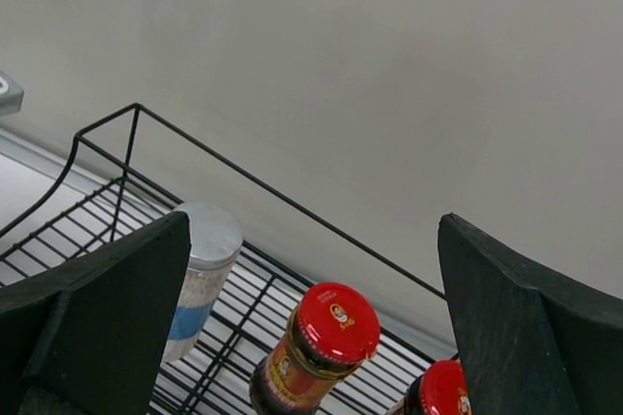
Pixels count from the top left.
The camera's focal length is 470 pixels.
What lateral offset do the fingertips have to make up to be aligned with the white blue-labelled bottle at (202,274) in inches? Digits only. Positive means left.
=> 3.3
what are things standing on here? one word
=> rack
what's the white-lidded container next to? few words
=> a red-lidded jar
In the direction the gripper is pointing, how far off is the white blue-labelled bottle at (202,274) in inches? Digits only.
=> 2.8
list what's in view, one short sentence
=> Two red-lidded jars and a white-lidded container on a black wire rack, with dark gripper fingers at the sides and a plain wall behind.
